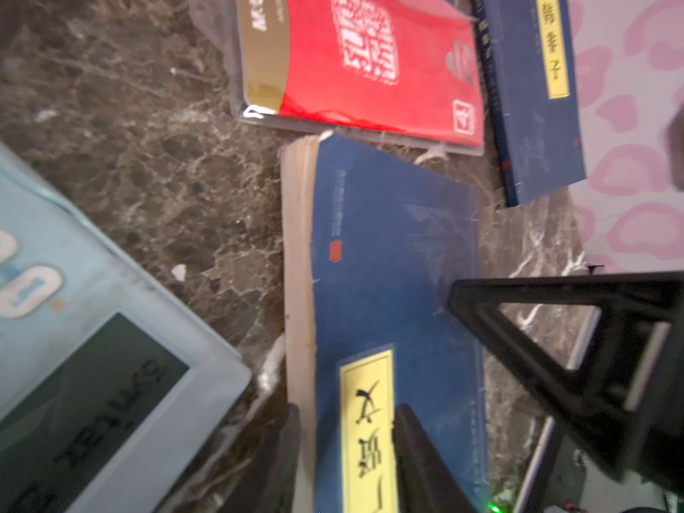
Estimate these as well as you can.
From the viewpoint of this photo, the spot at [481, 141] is 19 centimetres away.
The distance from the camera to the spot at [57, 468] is 7 centimetres.
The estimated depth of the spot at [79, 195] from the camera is 8 centimetres.
